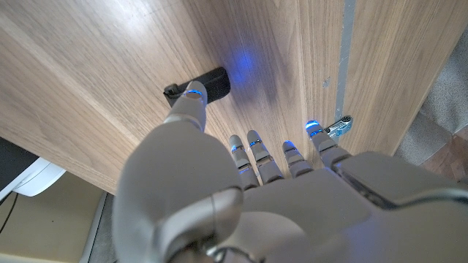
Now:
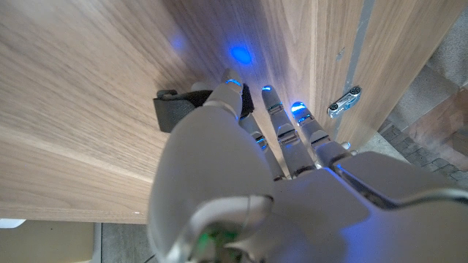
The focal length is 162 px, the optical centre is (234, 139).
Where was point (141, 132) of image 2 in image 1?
[159, 111]
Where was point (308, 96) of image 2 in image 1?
[300, 114]
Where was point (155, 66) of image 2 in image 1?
[179, 61]
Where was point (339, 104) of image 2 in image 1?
[331, 128]
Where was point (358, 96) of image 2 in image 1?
[349, 124]
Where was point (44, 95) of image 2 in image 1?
[106, 66]
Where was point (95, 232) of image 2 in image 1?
[89, 236]
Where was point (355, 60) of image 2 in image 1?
[341, 90]
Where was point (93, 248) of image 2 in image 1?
[83, 251]
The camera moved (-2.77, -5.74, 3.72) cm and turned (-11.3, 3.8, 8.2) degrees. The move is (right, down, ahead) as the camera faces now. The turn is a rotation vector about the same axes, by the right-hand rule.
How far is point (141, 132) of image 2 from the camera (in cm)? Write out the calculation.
In image 1: (159, 111)
Lens distortion: small
Without the rotation = (159, 111) rotated by (11.3, -3.8, -8.2) degrees = (135, 88)
Shift in y = 88 - 132 = -44 px
Pixels from centre = 88 - 139 = -51 px
Depth = (focal length * move down - pixels from centre * move ahead) / shift = (162 * (-5.74) - (-51) * 3.72) / (-44) = (-929.88 - (-189.72)) / (-44) = -740.16 / (-44) = 16.8 cm
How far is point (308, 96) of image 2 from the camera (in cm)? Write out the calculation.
In image 1: (300, 114)
Lens distortion: small
Without the rotation = (300, 114) rotated by (11.3, -3.8, -8.2) degrees = (284, 72)
Shift in x = 284 - 308 = -24 px
Pixels from centre = 284 - 234 = 50 px
Depth = (focal length * move right - pixels from centre * move ahead) / shift = (162 * (-2.77) - 50 * 3.72) / (-24) = (-448.74 - 186) / (-24) = -634.74 / (-24) = 26.4 cm
